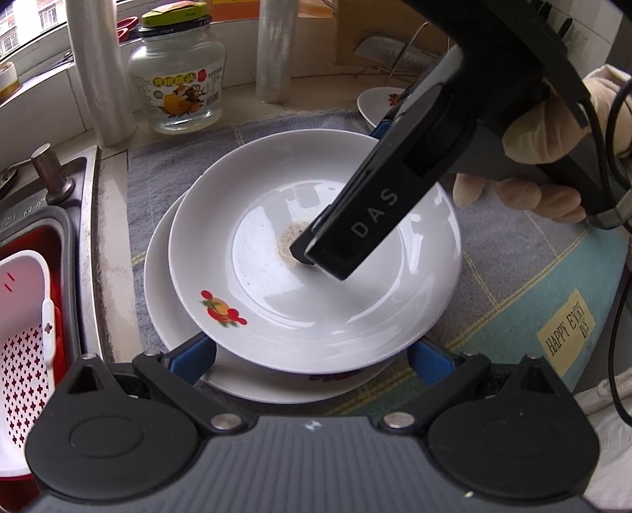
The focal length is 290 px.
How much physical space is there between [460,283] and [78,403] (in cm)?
25.4

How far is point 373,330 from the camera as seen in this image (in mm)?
145

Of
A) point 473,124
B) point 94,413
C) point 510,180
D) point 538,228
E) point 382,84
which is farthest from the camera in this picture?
point 382,84

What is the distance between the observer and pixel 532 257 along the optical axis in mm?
257

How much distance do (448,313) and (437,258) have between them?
0.077 meters

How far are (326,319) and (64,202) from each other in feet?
0.982

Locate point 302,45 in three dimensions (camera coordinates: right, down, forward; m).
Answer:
(-0.016, -0.336, 0.360)

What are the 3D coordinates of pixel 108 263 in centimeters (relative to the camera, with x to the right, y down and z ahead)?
(-16.4, 0.0, 19.4)

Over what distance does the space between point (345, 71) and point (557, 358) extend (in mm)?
515

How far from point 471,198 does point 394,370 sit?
0.116 m

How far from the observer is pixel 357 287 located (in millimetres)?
166

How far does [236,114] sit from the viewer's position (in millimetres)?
323

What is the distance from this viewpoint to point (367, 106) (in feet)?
1.058

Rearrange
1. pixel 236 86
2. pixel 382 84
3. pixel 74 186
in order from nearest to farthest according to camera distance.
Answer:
pixel 74 186 → pixel 236 86 → pixel 382 84

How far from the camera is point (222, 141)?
11.11 inches

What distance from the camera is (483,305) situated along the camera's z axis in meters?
0.216

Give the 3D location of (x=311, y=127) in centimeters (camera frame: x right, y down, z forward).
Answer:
(-0.2, -15.7, 31.2)

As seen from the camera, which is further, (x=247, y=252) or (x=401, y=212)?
(x=247, y=252)

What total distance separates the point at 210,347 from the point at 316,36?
45.5 cm

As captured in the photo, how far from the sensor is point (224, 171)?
17.8cm

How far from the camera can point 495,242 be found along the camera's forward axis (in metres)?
0.257

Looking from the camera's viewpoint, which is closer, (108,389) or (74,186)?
(108,389)

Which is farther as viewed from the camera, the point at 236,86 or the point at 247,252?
the point at 236,86
